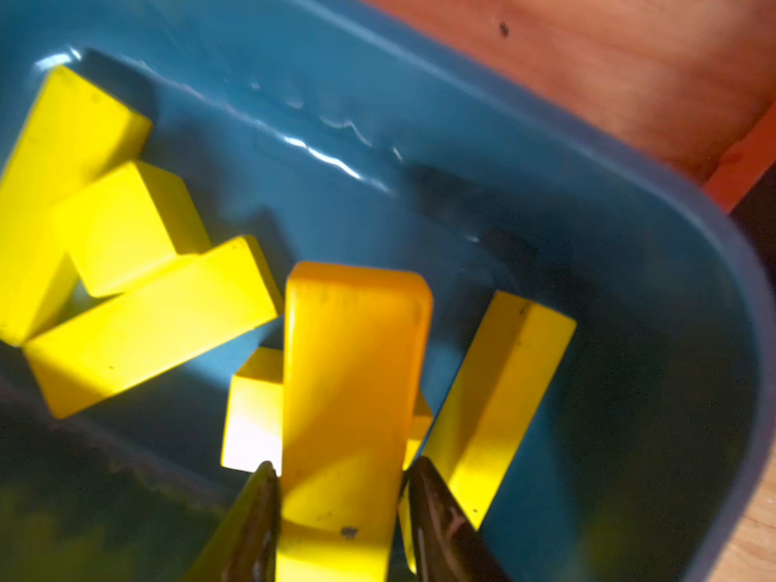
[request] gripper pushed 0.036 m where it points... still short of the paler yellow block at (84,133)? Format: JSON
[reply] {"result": true}
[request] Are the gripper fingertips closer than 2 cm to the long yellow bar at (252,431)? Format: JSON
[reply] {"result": false}
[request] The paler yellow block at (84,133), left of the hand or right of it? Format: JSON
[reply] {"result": "left"}
